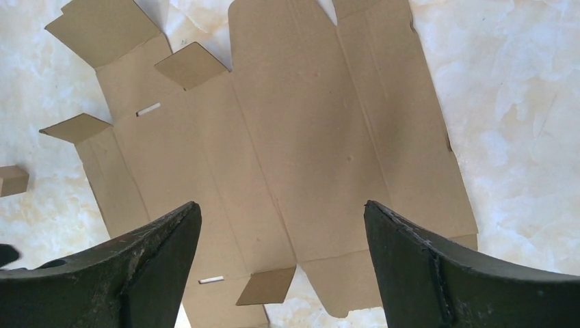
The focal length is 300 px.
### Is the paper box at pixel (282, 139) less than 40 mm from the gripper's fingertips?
No.

